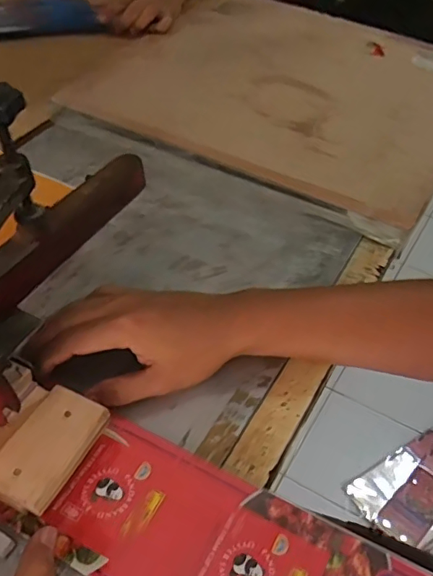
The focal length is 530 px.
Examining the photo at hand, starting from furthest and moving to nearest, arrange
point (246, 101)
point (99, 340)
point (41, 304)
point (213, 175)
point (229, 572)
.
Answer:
point (246, 101), point (213, 175), point (41, 304), point (99, 340), point (229, 572)

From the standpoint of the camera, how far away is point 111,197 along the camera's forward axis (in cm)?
46.9

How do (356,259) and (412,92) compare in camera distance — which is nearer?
(356,259)

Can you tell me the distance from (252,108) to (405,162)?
205mm

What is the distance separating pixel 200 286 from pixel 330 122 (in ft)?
1.043

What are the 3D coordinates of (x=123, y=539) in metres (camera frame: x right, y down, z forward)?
(-0.061, 0.165, 0.337)

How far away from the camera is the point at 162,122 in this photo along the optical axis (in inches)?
26.82

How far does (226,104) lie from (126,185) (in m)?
0.283

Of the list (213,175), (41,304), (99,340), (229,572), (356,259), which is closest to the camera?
(229,572)

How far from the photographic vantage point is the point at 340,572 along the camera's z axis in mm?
323

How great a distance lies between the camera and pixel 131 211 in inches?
23.07

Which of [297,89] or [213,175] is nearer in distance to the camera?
[213,175]

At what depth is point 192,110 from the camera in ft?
2.284

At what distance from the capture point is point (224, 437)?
1.278 ft

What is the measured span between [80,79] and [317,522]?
2.067 feet

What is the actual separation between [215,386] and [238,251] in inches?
6.21

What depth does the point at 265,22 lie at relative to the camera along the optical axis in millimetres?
879

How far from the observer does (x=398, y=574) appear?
32.0 cm

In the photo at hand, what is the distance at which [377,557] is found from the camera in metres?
0.327

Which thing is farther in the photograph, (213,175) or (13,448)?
(213,175)

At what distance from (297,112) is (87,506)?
0.542 metres

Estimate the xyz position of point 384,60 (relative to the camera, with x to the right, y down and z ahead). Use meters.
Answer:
(0.251, -0.336, 0.826)

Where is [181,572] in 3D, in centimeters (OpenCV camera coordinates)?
(-2.3, 18.1, 32.2)
